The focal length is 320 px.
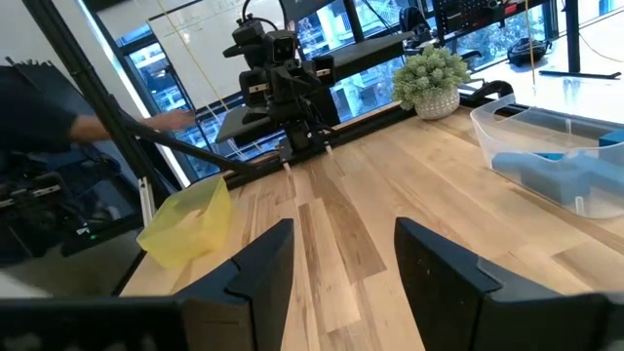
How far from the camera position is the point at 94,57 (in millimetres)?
3005

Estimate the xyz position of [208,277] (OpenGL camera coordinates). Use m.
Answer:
(-0.023, -0.021, -0.067)

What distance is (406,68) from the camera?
25.68 inches

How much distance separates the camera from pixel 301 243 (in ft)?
1.468

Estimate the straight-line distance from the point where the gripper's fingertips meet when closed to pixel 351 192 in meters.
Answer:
0.424

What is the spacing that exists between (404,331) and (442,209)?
0.593ft

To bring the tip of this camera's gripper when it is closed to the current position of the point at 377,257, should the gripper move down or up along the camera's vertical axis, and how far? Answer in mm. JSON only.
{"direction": "down", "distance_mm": 75}

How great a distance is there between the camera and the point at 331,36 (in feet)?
10.454

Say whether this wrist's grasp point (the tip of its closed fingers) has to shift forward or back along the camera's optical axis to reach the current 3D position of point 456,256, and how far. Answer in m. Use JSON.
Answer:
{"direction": "back", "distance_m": 0.034}

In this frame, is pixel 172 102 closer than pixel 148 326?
No

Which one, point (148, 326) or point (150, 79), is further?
point (150, 79)

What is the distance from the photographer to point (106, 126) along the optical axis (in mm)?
670

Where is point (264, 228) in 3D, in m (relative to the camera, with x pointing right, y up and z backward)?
(-0.088, -0.087, -0.526)

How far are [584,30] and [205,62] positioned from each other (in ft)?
13.387

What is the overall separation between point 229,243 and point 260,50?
0.362 m

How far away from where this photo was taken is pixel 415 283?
0.087 metres

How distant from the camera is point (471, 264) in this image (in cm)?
7.1

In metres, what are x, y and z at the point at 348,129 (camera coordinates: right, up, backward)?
(0.078, 0.120, -0.804)

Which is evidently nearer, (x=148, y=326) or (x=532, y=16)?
(x=148, y=326)

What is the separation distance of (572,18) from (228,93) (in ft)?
10.439

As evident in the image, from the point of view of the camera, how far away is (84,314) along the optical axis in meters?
0.036

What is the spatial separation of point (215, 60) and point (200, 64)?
0.554 feet

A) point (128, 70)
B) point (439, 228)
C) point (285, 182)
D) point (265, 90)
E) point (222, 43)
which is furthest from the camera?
point (128, 70)

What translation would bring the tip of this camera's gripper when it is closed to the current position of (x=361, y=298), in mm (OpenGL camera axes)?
(33, -105, -210)

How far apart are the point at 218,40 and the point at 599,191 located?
10.727 ft

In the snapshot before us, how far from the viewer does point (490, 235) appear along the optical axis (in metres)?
0.333

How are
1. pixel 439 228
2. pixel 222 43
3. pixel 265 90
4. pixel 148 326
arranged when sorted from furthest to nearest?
pixel 222 43, pixel 265 90, pixel 439 228, pixel 148 326
